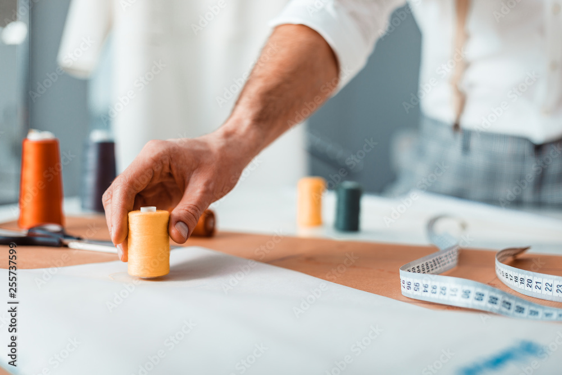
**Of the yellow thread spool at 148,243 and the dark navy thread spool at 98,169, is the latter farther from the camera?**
Yes.

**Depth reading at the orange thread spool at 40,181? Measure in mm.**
753 millimeters.

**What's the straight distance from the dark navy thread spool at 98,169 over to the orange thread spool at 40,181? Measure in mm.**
119 millimeters.

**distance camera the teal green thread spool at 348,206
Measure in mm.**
821 millimeters.

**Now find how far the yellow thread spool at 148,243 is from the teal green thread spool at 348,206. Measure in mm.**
320 millimeters.

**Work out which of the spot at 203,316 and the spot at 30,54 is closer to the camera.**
The spot at 203,316.

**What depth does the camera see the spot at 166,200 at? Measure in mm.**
658 millimeters.

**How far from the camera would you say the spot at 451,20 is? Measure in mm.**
998 millimeters.

